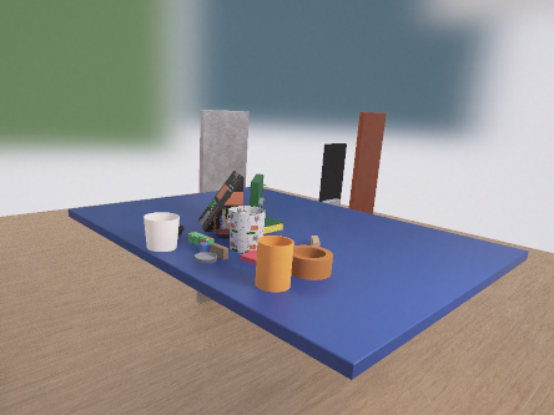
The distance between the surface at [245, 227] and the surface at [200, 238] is 5.3 in.
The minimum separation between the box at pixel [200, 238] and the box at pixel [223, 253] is 1.5 in.
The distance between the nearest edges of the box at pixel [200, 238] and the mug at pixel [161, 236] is 1.6 in.
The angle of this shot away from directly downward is 77 deg.
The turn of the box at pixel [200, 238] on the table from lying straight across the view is 40 deg.
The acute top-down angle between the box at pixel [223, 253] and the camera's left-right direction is 41 deg.
